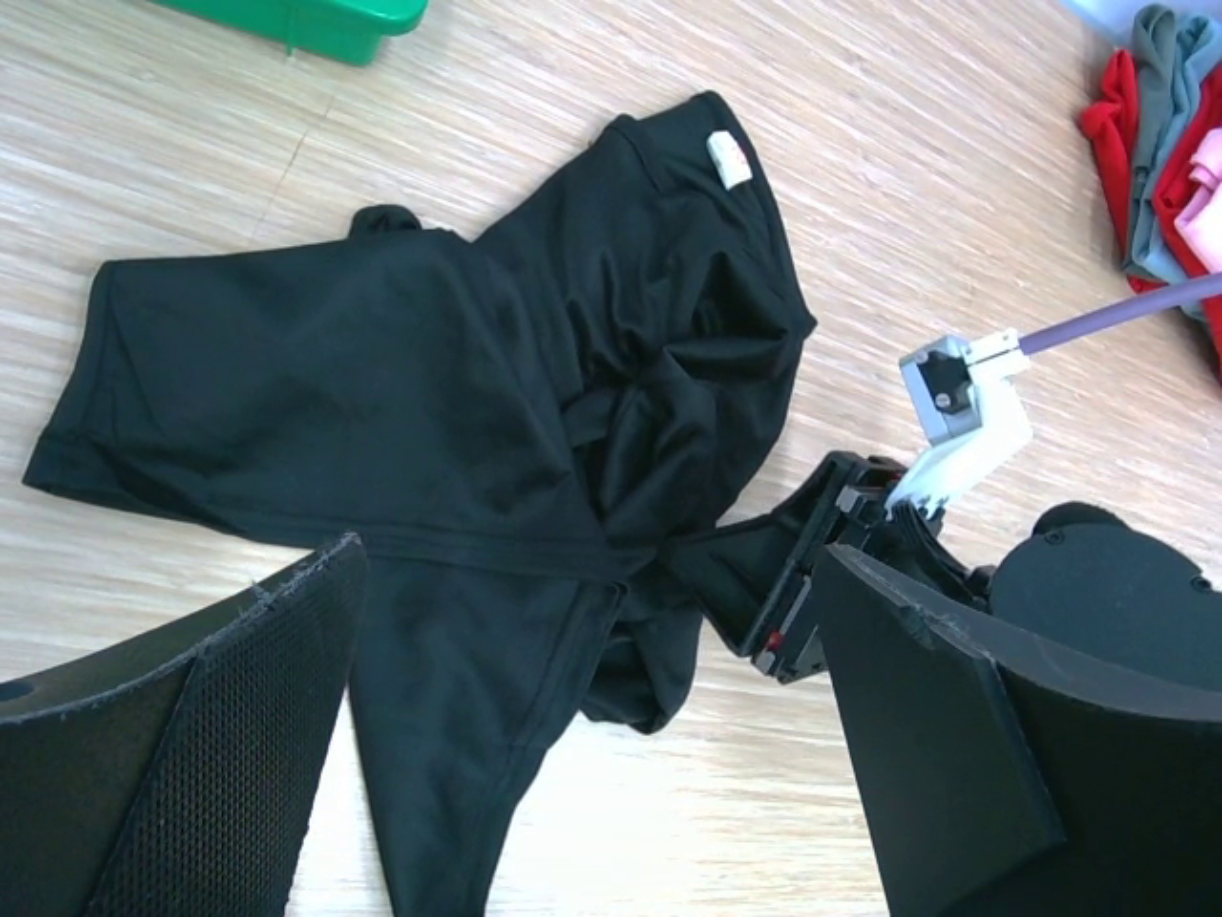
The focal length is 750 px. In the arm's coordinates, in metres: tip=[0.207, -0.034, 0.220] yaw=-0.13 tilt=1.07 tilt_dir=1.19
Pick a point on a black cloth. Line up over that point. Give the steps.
Black cloth: at (527, 402)
Going straight down, the gripper lands at: (404, 560)
Error right in the image ~ 0.044 m
Error up in the image ~ 0.068 m
Image right, in the arm's axes = (cos(yaw), sin(yaw)) = (cos(-0.13), sin(-0.13)) = (0.992, -0.130)
Image up, in the arm's axes = (-sin(yaw), cos(yaw)) = (0.130, 0.992)
Move = error right * image right + error up * image up = 0.044 * (0.992, -0.130) + 0.068 * (0.130, 0.992) = (0.052, 0.062) m
Goal = tip + move = (0.207, -0.034) + (0.052, 0.062) = (0.259, 0.028) m
Length of the move = sqrt(0.052**2 + 0.062**2) = 0.081 m
Lined up before the move (within 0.02 m)? 0.081 >= 0.02, so no
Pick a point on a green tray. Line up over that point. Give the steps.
Green tray: at (346, 29)
Going straight down, the gripper lands at: (404, 560)
Error right in the image ~ -0.039 m
Error up in the image ~ 0.224 m
Image right, in the arm's axes = (cos(yaw), sin(yaw)) = (cos(-0.13), sin(-0.13)) = (0.992, -0.130)
Image up, in the arm's axes = (-sin(yaw), cos(yaw)) = (0.130, 0.992)
Move = error right * image right + error up * image up = -0.039 * (0.992, -0.130) + 0.224 * (0.130, 0.992) = (-0.010, 0.227) m
Goal = tip + move = (0.207, -0.034) + (-0.010, 0.227) = (0.197, 0.193) m
Length of the move = sqrt((-0.010)**2 + 0.227**2) = 0.227 m
Lined up before the move (within 0.02 m)? 0.227 >= 0.02, so no
